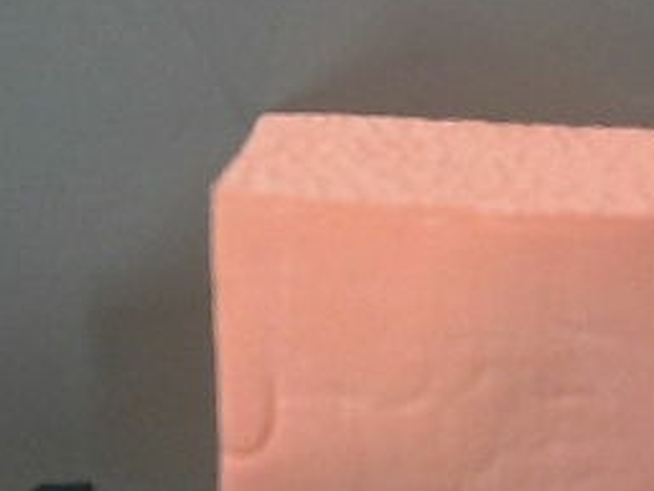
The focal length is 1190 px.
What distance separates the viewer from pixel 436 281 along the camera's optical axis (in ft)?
0.342

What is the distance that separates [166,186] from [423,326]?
0.069 m

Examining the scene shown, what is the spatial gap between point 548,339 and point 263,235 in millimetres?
27

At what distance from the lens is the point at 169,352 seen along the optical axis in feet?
0.557

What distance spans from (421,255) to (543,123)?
2.51 inches

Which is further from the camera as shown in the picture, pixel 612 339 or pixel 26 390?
pixel 26 390

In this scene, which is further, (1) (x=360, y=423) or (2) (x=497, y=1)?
(2) (x=497, y=1)

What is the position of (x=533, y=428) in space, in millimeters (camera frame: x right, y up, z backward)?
(18, -16, -106)

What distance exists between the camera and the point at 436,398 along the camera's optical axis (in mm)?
106

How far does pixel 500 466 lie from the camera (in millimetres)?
107

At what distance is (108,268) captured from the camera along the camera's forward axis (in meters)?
0.167

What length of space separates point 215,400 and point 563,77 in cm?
6.7

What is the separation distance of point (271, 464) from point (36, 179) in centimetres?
7.2

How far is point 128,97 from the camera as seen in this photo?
0.162 metres

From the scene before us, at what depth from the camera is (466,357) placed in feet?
0.346

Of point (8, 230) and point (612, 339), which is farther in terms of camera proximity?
point (8, 230)

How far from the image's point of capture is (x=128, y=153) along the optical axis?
0.164 metres

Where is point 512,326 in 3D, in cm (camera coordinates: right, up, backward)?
(1.6, -0.7, -10.5)

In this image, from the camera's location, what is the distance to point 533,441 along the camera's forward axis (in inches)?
4.20

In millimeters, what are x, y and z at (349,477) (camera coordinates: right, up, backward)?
(2, -21, -108)
